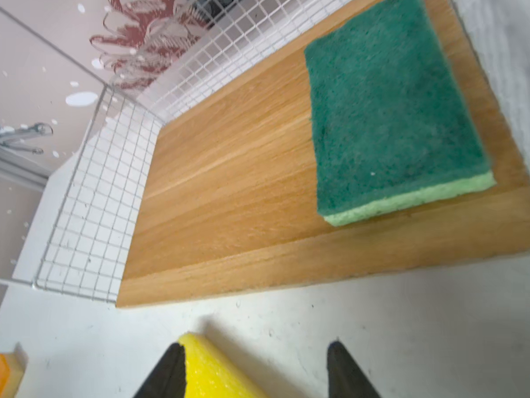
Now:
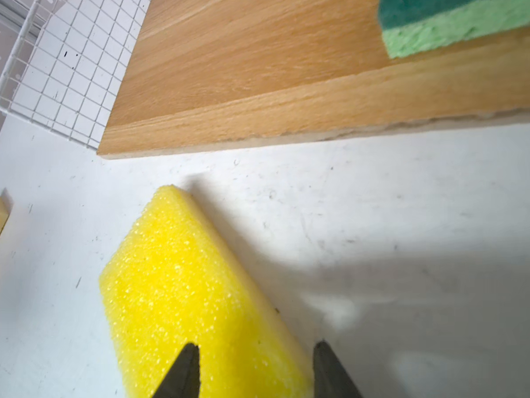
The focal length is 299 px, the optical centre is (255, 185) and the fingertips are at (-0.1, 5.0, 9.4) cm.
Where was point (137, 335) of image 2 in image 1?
out of view
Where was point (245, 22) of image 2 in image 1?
[229, 189]
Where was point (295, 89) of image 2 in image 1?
[273, 247]
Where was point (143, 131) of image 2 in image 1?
[156, 284]
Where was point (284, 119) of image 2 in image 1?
[269, 272]
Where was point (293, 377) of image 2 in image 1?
out of view
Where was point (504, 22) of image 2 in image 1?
[396, 207]
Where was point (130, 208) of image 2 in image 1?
[150, 355]
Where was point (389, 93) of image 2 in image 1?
[338, 252]
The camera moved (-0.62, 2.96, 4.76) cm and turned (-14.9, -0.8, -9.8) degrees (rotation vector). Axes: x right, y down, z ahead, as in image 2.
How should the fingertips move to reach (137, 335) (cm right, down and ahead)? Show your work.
Same point in image 1: out of view, so can't triangulate
Depth ≈ 13.5 cm
Right of the camera ≈ -5.3 cm
Down from the camera ≈ 6.4 cm
From the fingertips = (right, down, depth) − fingertips = (-5.3, 6.4, 13.5) − (-0.1, 5.0, 9.4) = (-5.2, 1.4, 4.1) cm
Is that point where the fingertips would close? no
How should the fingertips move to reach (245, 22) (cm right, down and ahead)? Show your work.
Same point in image 1: (229, 189)
Lens distortion: small, but non-square pixels can throw off triangulation
Depth ≈ 17.0 cm
Right of the camera ≈ -0.6 cm
Down from the camera ≈ -8.7 cm
From the fingertips = (right, down, depth) − fingertips = (-0.6, -8.7, 17.0) − (-0.1, 5.0, 9.4) = (-0.5, -13.7, 7.6) cm
Is that point where the fingertips would close? no
